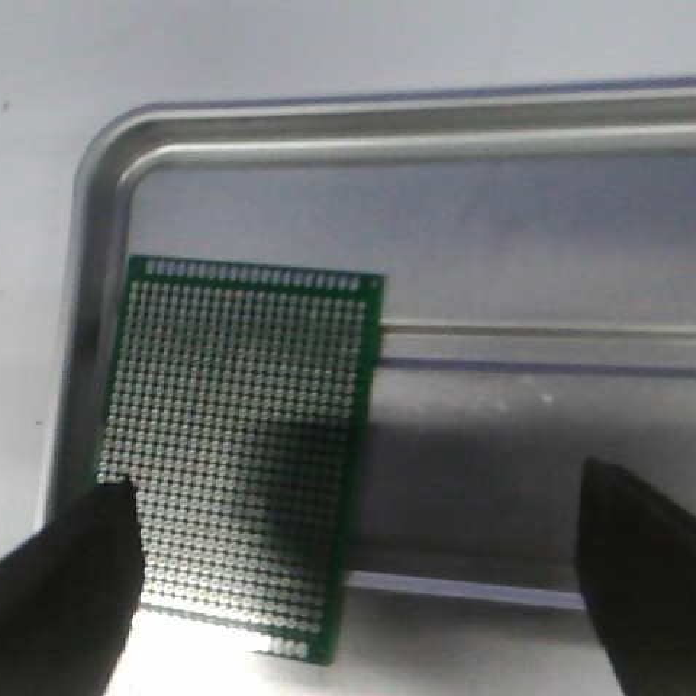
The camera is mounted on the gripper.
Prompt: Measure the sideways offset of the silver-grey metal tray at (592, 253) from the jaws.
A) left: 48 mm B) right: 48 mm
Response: B

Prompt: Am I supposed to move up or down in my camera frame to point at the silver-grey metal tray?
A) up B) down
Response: A

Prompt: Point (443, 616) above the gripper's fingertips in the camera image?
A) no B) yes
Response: A

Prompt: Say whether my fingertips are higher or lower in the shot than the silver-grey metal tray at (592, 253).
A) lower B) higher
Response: A

